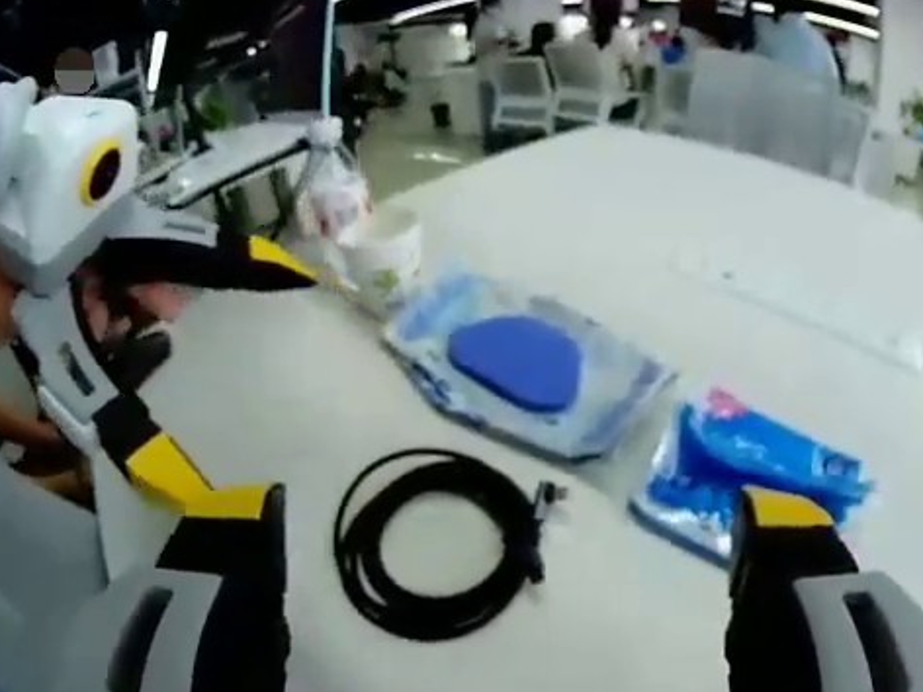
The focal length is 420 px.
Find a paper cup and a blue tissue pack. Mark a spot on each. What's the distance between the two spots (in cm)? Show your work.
Paper cup: pixel (380, 253), depth ≈ 32.5 cm
Blue tissue pack: pixel (720, 448), depth ≈ 19.7 cm
Difference across the image ≈ 25.1 cm
Depth difference = 32.5 - 19.7 = 12.8 cm
Distance = sqrt(difference across the image^2 + depth difference^2) = sqrt(25.1^2 + 12.8^2) = 28.2 cm
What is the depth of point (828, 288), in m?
0.350
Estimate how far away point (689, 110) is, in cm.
100.3
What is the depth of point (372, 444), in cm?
25.8
